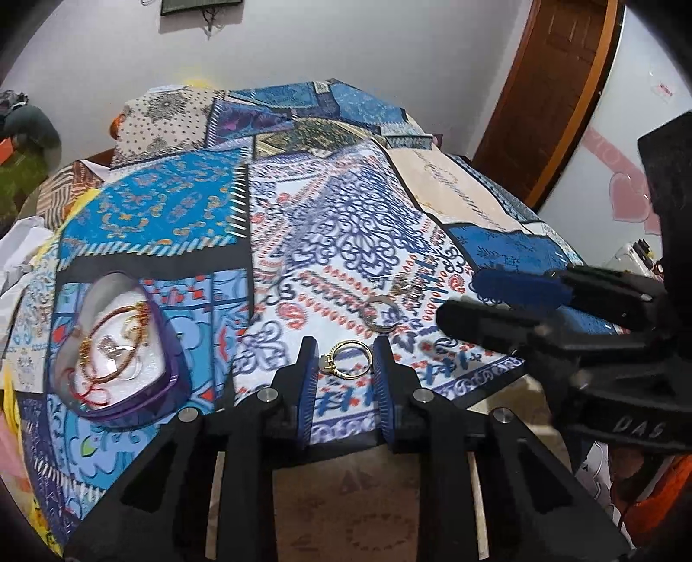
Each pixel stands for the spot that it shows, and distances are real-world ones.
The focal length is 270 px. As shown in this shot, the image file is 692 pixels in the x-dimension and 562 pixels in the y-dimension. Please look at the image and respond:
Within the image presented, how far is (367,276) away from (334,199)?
76 mm

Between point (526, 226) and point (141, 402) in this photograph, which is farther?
point (526, 226)

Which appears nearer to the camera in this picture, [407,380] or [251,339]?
[407,380]

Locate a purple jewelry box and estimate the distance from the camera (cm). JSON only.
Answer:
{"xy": [123, 346], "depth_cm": 11.1}

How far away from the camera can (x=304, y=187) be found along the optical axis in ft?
0.875

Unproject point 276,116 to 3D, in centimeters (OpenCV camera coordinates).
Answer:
(-17.0, -39.2, 54.1)

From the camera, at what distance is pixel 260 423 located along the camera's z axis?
0.065 meters

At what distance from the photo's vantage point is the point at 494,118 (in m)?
1.570

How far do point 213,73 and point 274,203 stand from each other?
1278 mm

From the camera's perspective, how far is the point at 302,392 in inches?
3.28

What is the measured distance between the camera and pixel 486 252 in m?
0.189

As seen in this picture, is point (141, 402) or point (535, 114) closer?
point (141, 402)

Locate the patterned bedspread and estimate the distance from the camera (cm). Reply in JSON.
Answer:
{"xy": [329, 225], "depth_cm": 17.8}

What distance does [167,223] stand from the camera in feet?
0.677

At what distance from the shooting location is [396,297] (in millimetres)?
153

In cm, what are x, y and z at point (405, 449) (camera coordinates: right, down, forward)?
(1.7, 5.1, 6.6)

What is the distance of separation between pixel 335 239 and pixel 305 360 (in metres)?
0.090

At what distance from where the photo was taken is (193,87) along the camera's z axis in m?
0.478

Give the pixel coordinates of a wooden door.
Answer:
(544, 87)

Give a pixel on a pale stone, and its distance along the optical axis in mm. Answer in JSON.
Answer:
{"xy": [346, 359], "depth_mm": 120}

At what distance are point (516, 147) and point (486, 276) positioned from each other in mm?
1988

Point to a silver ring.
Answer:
[380, 314]
